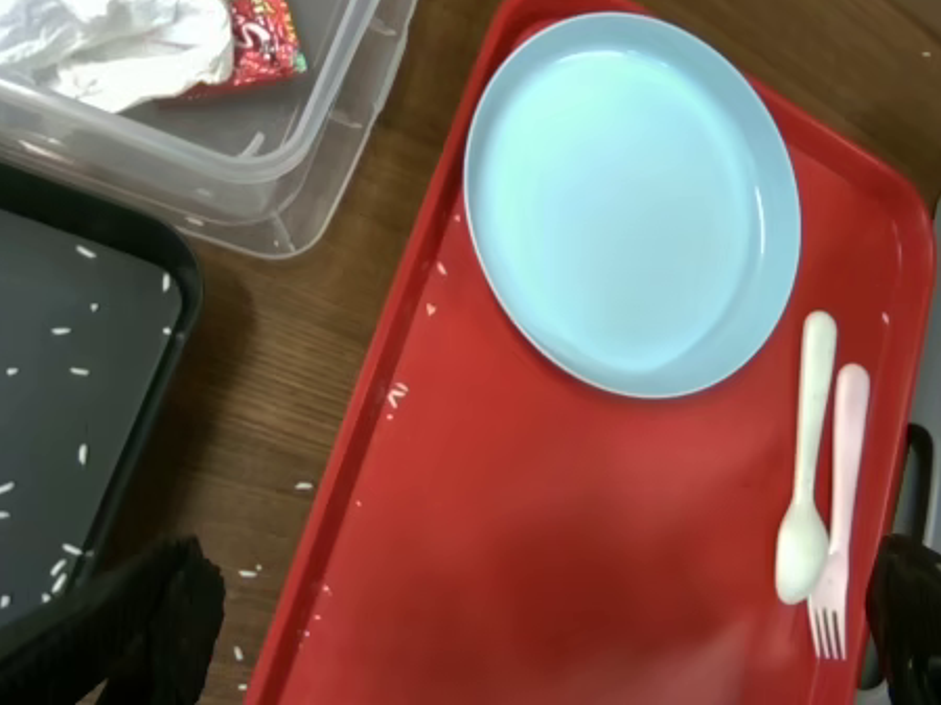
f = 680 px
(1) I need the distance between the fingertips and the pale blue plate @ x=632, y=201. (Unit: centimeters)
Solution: 26.9cm
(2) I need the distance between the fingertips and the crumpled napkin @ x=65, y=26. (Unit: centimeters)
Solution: 25.1cm
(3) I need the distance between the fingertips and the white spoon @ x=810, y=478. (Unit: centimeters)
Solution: 31.3cm
